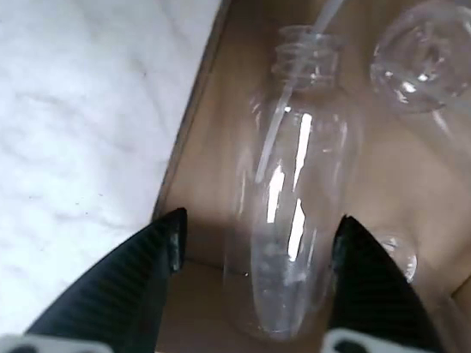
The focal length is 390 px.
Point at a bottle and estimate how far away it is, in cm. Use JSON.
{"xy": [286, 210], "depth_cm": 16.5}
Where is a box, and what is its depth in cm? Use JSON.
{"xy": [402, 186], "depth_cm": 16.5}
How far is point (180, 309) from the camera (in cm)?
15.9
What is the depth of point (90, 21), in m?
0.138
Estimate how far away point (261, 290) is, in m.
0.177
